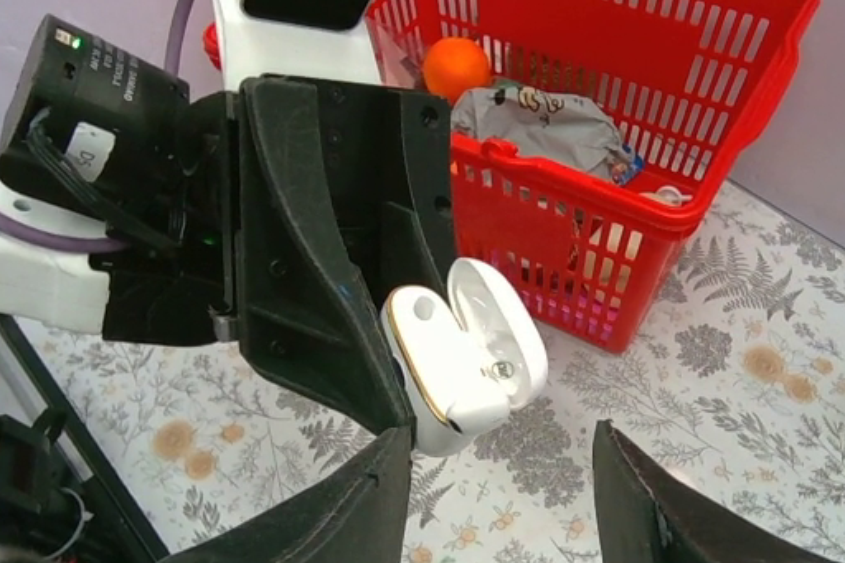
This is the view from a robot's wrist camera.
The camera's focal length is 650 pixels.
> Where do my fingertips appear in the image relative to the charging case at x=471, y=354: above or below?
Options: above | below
below
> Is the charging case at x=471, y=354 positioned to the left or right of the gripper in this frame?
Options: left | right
left
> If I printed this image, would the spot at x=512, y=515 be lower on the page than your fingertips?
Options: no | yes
yes
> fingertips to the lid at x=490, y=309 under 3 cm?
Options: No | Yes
No
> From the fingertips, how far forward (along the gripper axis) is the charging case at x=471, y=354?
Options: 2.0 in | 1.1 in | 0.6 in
2.0 in
